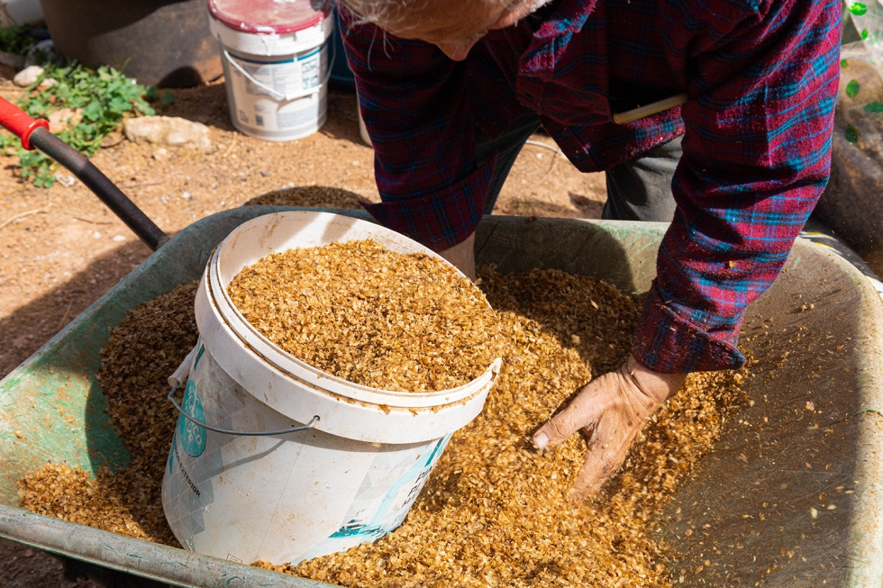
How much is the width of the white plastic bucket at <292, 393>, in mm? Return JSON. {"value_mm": 299}
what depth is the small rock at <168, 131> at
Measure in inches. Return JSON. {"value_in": 85.2}
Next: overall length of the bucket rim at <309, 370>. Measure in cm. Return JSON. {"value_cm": 27.0}
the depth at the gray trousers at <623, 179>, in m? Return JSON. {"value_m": 1.325}
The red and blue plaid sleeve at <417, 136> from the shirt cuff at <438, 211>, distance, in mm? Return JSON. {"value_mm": 95}
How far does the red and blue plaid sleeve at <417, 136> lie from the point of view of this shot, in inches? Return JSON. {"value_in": 45.4}
